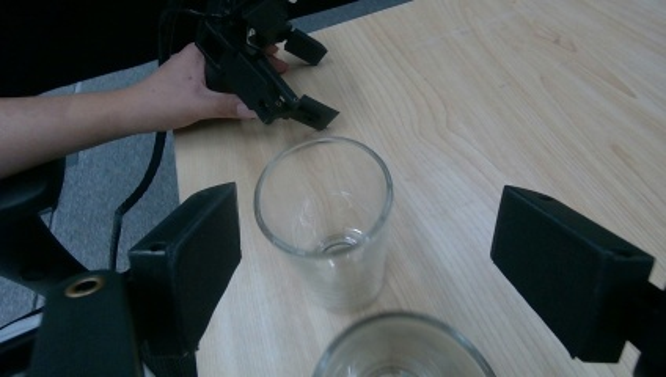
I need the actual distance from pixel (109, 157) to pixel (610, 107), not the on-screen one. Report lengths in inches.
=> Around 55.1 inches, point to point.
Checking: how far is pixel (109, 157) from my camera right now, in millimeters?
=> 1223 millimeters.
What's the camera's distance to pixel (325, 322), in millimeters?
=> Looks like 229 millimeters.
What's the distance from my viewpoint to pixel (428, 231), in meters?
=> About 0.254 meters.
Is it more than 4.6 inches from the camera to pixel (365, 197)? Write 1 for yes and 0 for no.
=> 1
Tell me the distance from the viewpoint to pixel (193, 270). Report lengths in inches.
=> Maybe 2.8 inches.
